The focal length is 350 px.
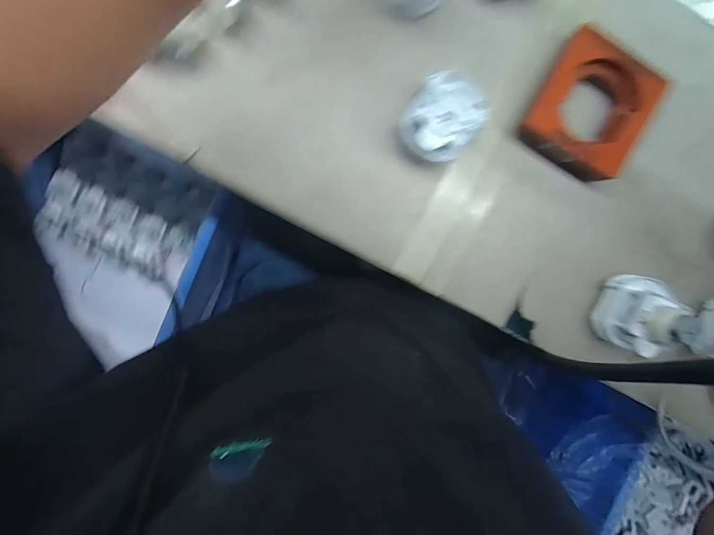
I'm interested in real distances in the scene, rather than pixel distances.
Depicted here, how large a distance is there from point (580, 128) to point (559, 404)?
2.138 ft

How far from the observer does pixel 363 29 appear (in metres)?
0.307

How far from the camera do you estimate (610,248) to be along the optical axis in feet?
1.248

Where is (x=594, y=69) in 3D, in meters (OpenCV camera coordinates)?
(0.208, -0.174, 0.307)

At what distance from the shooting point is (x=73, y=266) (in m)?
0.680

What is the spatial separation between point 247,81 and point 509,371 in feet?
2.811

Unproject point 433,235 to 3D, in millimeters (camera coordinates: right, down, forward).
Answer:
(74, -30, 338)

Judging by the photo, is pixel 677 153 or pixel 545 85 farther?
pixel 677 153

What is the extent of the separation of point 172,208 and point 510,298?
0.657m

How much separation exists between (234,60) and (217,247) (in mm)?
263

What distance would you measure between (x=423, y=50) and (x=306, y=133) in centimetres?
12.7

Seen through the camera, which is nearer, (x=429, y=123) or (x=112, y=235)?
(x=429, y=123)

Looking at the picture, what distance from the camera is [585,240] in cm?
36.0

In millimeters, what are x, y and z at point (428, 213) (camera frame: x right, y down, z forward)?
(68, -51, 335)

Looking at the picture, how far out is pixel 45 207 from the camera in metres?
0.657

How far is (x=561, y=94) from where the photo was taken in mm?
308

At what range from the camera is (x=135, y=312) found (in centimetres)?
70.8

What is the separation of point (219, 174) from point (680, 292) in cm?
47.7

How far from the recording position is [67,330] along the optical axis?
180 millimetres

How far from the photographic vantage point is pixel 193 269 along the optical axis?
19.25 inches

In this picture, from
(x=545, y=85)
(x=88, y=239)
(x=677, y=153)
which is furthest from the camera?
(x=88, y=239)

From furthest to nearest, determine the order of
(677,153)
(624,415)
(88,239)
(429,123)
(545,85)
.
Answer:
(88,239) → (624,415) → (677,153) → (545,85) → (429,123)

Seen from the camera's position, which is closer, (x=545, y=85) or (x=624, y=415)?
(x=545, y=85)
